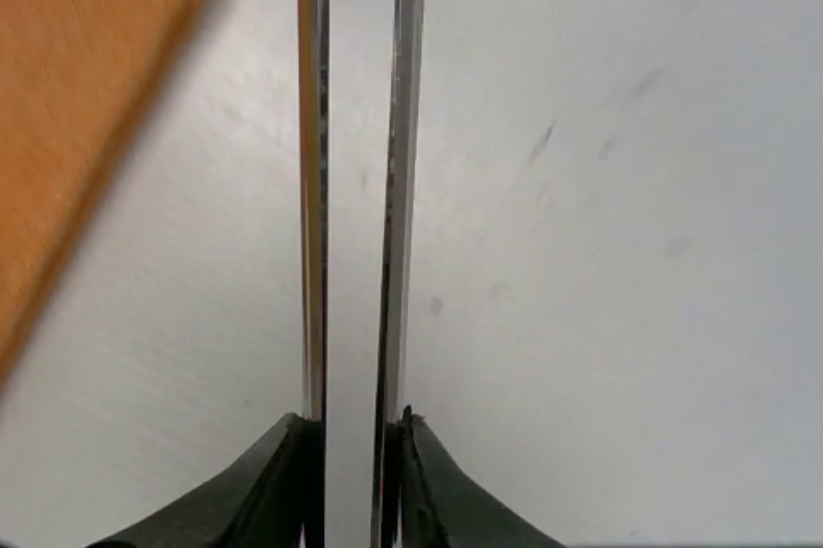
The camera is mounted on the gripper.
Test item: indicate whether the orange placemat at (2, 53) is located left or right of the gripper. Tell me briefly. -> left
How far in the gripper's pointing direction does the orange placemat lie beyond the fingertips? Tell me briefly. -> 5.0 inches in the pointing direction.
